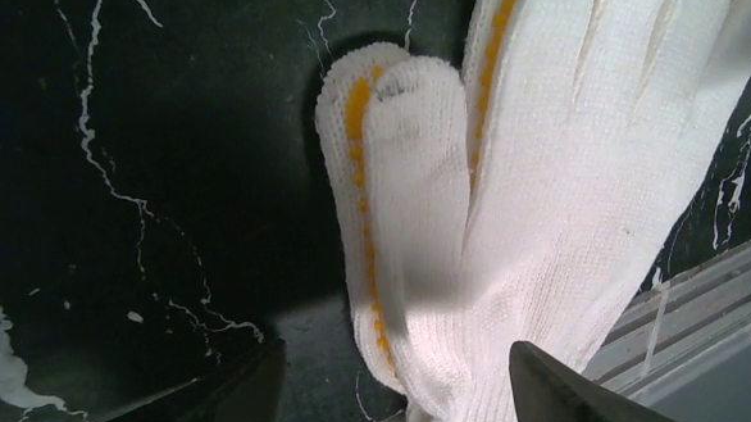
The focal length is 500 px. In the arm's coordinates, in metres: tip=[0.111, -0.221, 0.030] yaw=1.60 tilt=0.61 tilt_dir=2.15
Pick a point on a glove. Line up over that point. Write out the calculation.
Glove: at (599, 128)
Where the gripper would land: (392, 343)
Gap right in the picture ≈ 0.073 m
Gap up in the picture ≈ 0.055 m
Picture right, in the arm's axes = (cos(yaw), sin(yaw)) = (cos(1.60), sin(1.60)) = (-0.029, 1.000)
Picture up, in the arm's axes = (-sin(yaw), cos(yaw)) = (-1.000, -0.029)
Move = gap right * picture right + gap up * picture up = 0.073 * (-0.029, 1.000) + 0.055 * (-1.000, -0.029) = (-0.057, 0.071) m
New position = tip + move = (0.111, -0.221) + (-0.057, 0.071) = (0.054, -0.150) m
Distance to move = sqrt((-0.057)^2 + 0.071^2) = 0.091 m
Lined up before the move (within 0.02 m)? 0.091 >= 0.02, so no
